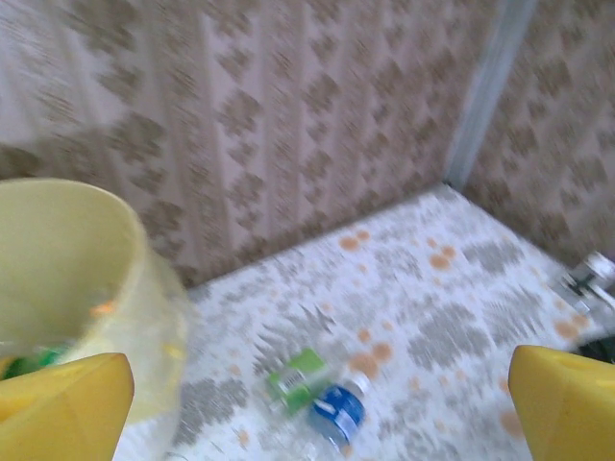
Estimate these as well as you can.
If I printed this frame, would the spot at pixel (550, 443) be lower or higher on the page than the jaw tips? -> lower
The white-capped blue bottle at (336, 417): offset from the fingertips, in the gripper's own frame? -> right 2.9 centimetres / down 33.0 centimetres / forward 23.9 centimetres
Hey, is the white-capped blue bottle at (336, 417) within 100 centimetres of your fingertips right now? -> yes
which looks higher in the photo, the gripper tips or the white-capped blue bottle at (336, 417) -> the gripper tips
